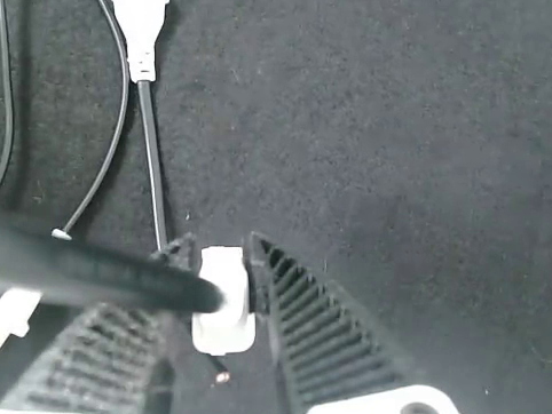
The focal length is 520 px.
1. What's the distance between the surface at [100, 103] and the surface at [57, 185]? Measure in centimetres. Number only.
3.6
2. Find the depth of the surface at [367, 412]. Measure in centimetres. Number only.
7.9
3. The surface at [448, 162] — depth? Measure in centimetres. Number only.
20.9
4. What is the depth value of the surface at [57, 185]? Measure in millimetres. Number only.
200
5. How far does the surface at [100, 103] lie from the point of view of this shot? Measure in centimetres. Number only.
20.4
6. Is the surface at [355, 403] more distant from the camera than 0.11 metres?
no
